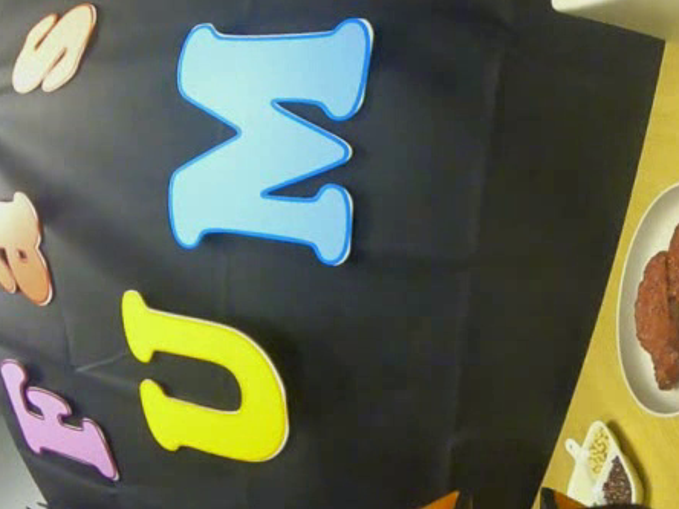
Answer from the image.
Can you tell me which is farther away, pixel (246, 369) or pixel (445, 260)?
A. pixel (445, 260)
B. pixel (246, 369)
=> B.
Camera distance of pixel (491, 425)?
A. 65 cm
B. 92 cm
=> A.
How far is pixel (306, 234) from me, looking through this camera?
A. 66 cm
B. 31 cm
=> A.
